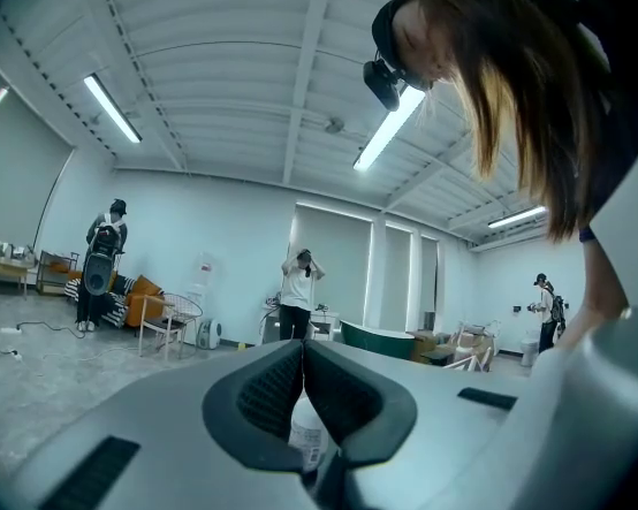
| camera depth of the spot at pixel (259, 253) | 304.4 cm. |
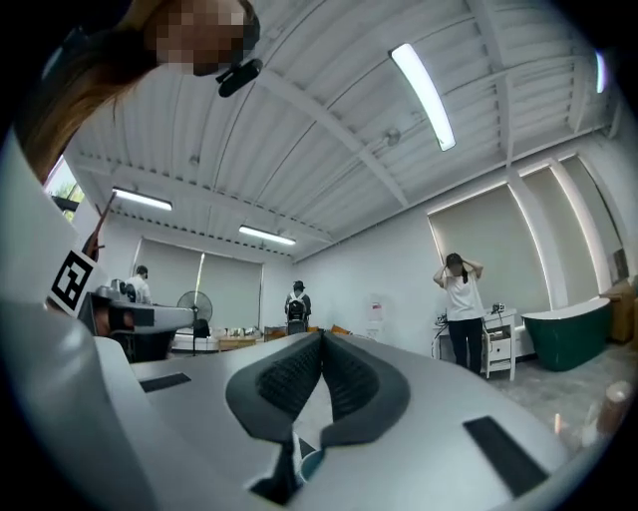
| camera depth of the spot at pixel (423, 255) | 253.8 cm. |
